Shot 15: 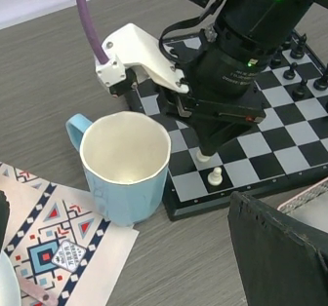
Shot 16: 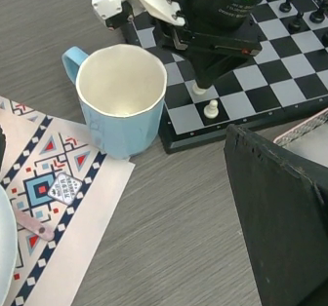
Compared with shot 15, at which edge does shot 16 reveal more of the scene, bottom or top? Bottom.
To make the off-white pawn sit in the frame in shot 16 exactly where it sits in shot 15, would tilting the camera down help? No.
